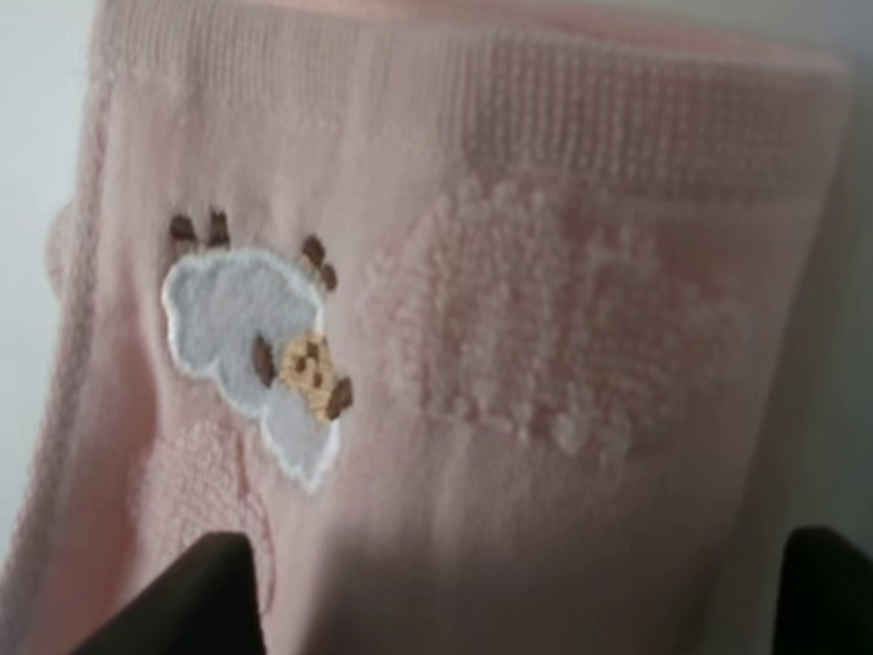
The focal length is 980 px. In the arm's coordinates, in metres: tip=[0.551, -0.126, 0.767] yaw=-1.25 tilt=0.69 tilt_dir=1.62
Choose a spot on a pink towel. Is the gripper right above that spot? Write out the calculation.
Pink towel: at (426, 266)
Where the gripper would land: (507, 556)
Gap right in the picture ≈ -0.005 m
Gap up in the picture ≈ 0.036 m
Picture right, in the arm's axes = (cos(yaw), sin(yaw)) = (cos(-1.25), sin(-1.25)) = (0.315, -0.949)
Picture up, in the arm's axes = (-sin(yaw), cos(yaw)) = (0.949, 0.315)
Move = gap right * picture right + gap up * picture up = -0.005 * (0.315, -0.949) + 0.036 * (0.949, 0.315) = (0.033, 0.016) m
New position = tip + move = (0.551, -0.126) + (0.033, 0.016) = (0.584, -0.110) m
Length of the move = sqrt(0.033^2 + 0.016^2) = 0.037 m
Lined up (within 0.02 m)? 0.037 >= 0.02, so no
